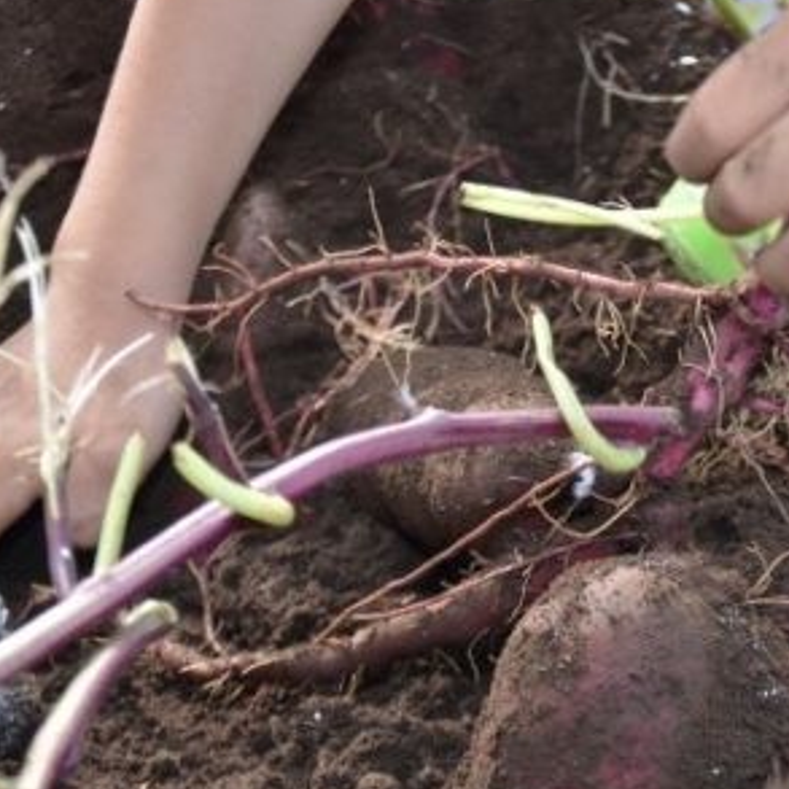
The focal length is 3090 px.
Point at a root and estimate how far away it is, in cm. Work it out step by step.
Pixel: (394, 634)
Edge pixels: (173, 671), (609, 553)
Apparent size = √((609 - 173)² + (671 - 553)²) = 452 px
Physical size ≈ 18.0 cm
Distance = focal length × physical size / apparent size = 3090 × 18.0 / 452 = 123.1 cm
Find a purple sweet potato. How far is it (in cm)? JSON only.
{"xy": [626, 720], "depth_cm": 111.2}
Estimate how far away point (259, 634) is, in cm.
129.8
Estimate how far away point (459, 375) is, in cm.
130.1
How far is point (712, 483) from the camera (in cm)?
128.1
